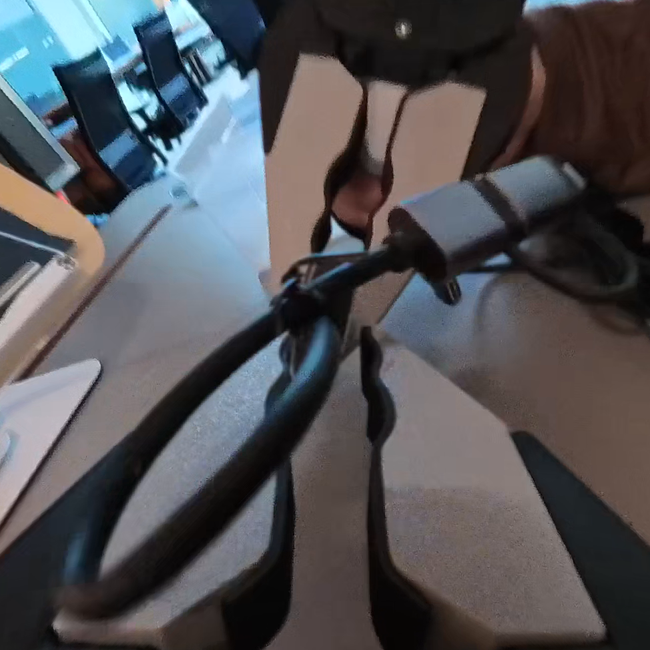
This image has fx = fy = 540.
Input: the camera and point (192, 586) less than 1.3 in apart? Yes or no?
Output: No.
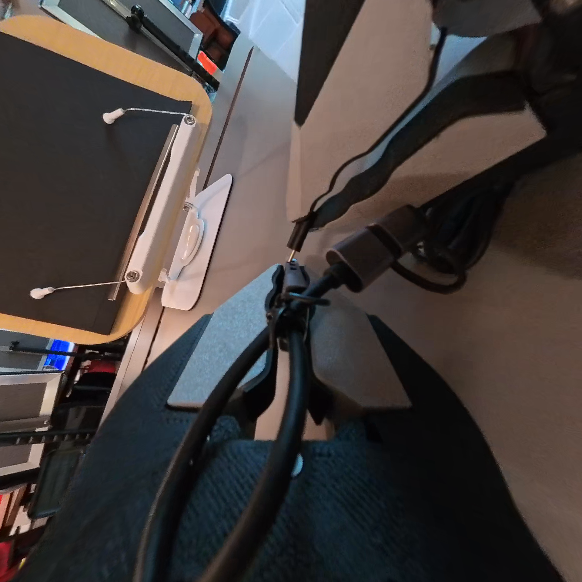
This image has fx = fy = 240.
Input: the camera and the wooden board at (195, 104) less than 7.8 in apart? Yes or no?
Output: No.
